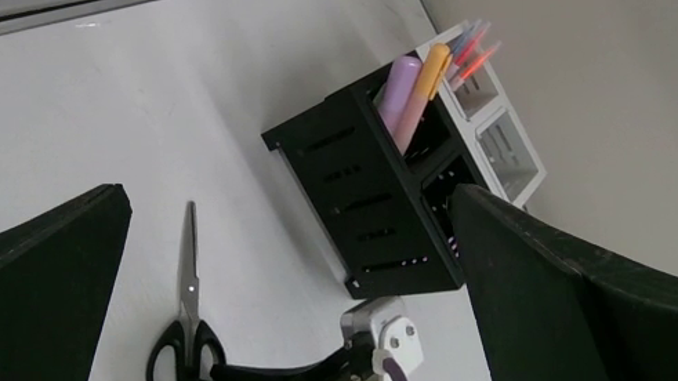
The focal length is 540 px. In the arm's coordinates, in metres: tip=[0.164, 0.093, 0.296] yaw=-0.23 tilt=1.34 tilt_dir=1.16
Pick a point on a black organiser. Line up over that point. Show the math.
Black organiser: pixel (379, 198)
Where the gripper would land: (46, 291)
Gap right in the image ≈ 0.226 m
Gap up in the image ≈ 0.083 m
Image right, in the arm's axes = (cos(yaw), sin(yaw)) = (cos(-0.23), sin(-0.23)) = (0.974, -0.228)
Image up, in the arm's axes = (-sin(yaw), cos(yaw)) = (0.228, 0.974)
Move = gap right · image right + gap up · image up = 0.226 · (0.974, -0.228) + 0.083 · (0.228, 0.974) = (0.239, 0.029) m
Target = tip + move = (0.164, 0.093) + (0.239, 0.029) = (0.403, 0.122) m
Distance to move = √(0.239² + 0.029²) = 0.241 m
Lined up before moving (within 0.02 m)? 0.241 ≥ 0.02, so no
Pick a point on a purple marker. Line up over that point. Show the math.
Purple marker: pixel (406, 66)
Where the gripper would land: (46, 291)
Gap right in the image ≈ 0.208 m
Gap up in the image ≈ 0.175 m
Image right, in the arm's axes = (cos(yaw), sin(yaw)) = (cos(-0.23), sin(-0.23)) = (0.974, -0.228)
Image up, in the arm's axes = (-sin(yaw), cos(yaw)) = (0.228, 0.974)
Move = gap right · image right + gap up · image up = 0.208 · (0.974, -0.228) + 0.175 · (0.228, 0.974) = (0.242, 0.123) m
Target = tip + move = (0.164, 0.093) + (0.242, 0.123) = (0.406, 0.216) m
Distance to move = √(0.242² + 0.123²) = 0.271 m
Lined up before moving (within 0.02 m)? 0.271 ≥ 0.02, so no
